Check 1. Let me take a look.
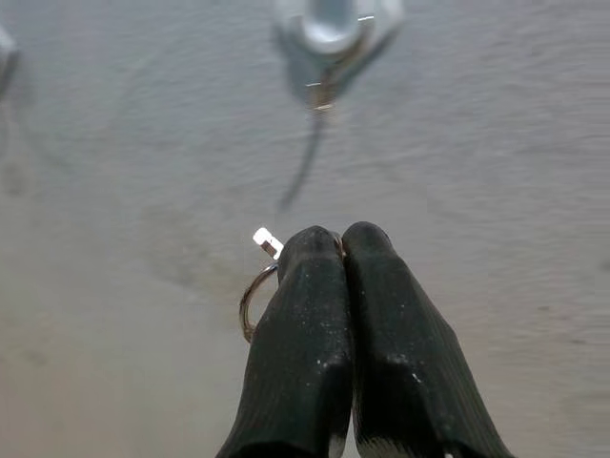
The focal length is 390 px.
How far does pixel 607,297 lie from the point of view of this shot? approximately 6.1 in
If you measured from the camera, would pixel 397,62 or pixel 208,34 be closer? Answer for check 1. pixel 397,62
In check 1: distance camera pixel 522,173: approximately 6.0 in
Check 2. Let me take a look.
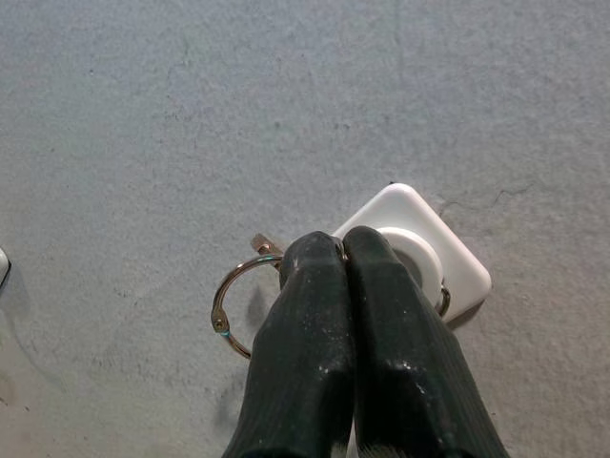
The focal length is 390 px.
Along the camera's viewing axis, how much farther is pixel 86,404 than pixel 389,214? approximately 3.7 in
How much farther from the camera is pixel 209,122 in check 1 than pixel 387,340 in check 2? 5.7 in
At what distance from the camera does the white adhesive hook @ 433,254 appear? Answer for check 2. approximately 4.2 in
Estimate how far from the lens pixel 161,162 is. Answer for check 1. approximately 8.9 in
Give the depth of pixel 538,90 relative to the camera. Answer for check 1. approximately 5.6 in
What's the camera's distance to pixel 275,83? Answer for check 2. approximately 4.7 in
